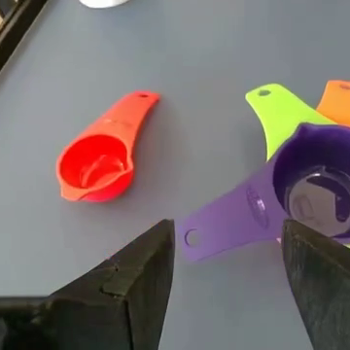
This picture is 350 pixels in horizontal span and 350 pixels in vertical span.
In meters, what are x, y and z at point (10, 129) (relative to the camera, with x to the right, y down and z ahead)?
(-0.175, -0.048, 0.349)

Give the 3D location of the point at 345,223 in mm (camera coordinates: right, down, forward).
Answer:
(119, 34, 210)

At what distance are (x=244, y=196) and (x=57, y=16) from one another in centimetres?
37.8

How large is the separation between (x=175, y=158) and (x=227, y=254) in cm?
9.9

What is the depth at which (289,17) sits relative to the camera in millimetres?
345

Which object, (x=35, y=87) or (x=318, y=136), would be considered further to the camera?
(x=35, y=87)

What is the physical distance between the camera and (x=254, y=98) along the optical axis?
24.7 cm

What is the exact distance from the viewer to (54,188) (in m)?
0.303

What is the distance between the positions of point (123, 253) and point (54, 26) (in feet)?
1.393

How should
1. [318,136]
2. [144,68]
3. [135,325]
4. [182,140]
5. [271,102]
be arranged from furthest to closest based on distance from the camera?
[144,68], [182,140], [271,102], [318,136], [135,325]

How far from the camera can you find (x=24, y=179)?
315 mm

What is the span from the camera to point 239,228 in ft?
0.631

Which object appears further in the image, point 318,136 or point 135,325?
point 318,136

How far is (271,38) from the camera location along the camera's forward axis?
0.337 m

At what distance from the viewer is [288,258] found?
0.096m

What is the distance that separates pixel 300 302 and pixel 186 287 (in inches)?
6.24

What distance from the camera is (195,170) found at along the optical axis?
281 mm
